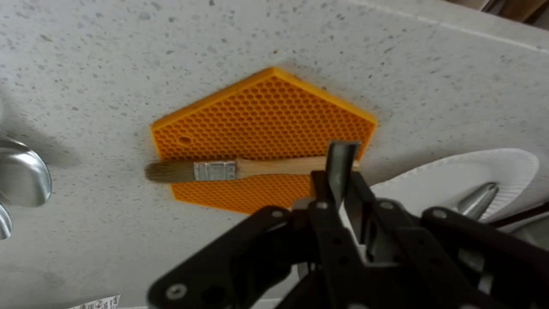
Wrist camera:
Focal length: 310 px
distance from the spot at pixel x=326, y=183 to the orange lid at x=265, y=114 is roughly 8.7 cm
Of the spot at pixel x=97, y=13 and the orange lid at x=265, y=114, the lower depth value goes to the spot at pixel x=97, y=13.
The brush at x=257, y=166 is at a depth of 25.4 cm.
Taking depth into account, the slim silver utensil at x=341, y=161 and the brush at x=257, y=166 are 10.7 cm apart.
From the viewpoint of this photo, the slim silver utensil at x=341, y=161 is 15.9 cm away.
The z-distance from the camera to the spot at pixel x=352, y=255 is 9.0 cm.
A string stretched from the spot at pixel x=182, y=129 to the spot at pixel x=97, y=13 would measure 8.7 cm.
